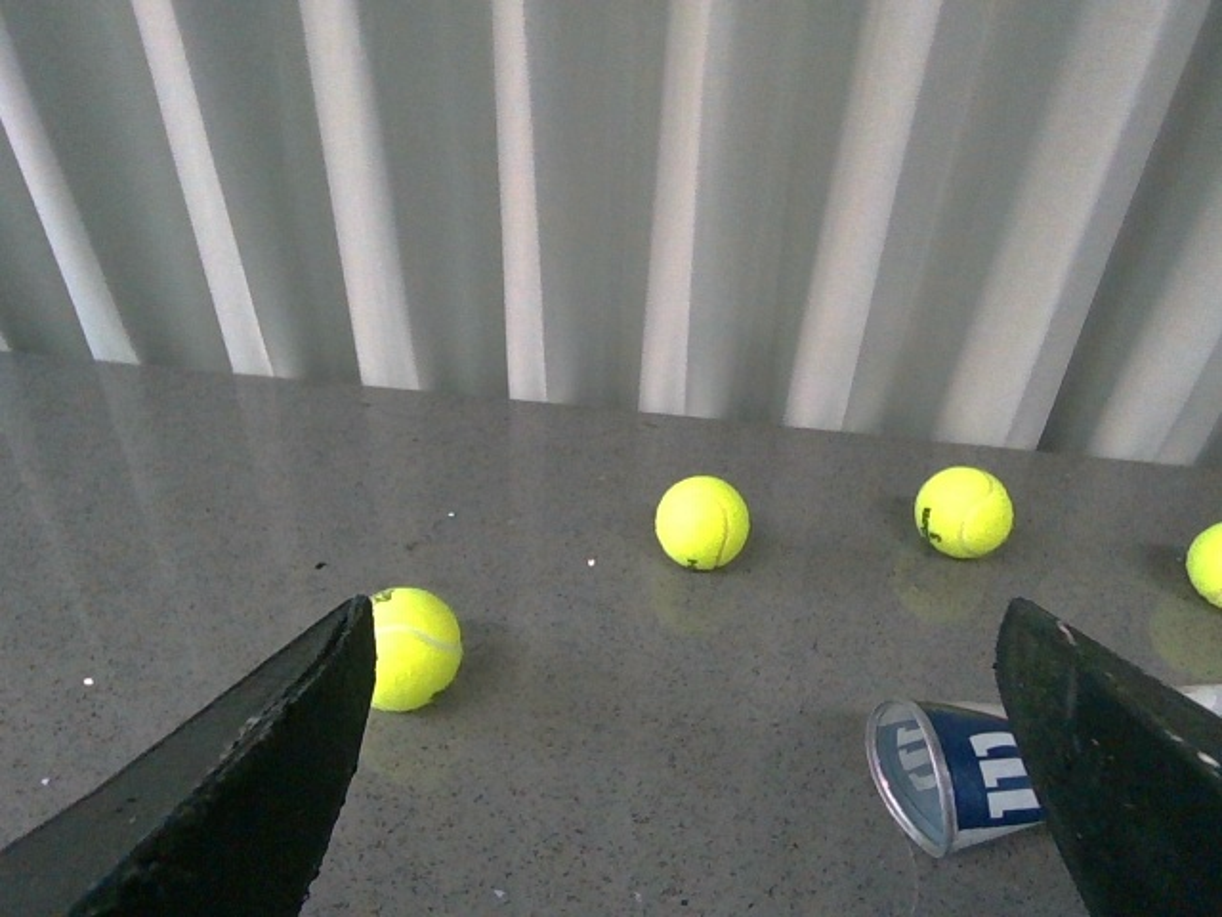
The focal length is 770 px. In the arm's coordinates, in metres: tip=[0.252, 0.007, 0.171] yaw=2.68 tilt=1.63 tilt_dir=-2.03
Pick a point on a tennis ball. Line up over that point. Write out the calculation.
Tennis ball: pixel (701, 524)
Spot straight below the gripper: below the image
Gap right in the image: about 0.058 m
Gap up in the image: about 0.372 m
Image right, in the arm's axes = (cos(yaw), sin(yaw)) = (cos(2.68), sin(2.68)) = (-0.895, 0.445)
Image up, in the arm's axes = (-sin(yaw), cos(yaw)) = (-0.445, -0.895)
Move = gap right * image right + gap up * image up = 0.058 * (-0.895, 0.445) + 0.372 * (-0.445, -0.895) = (-0.217, -0.307) m
Target = tip + move = (0.252, 0.007) + (-0.217, -0.307) = (0.035, -0.300) m
Length of the move = sqrt((-0.217)^2 + (-0.307)^2) = 0.376 m
Lined up already (within 0.02 m)? 0.376 >= 0.02, so no
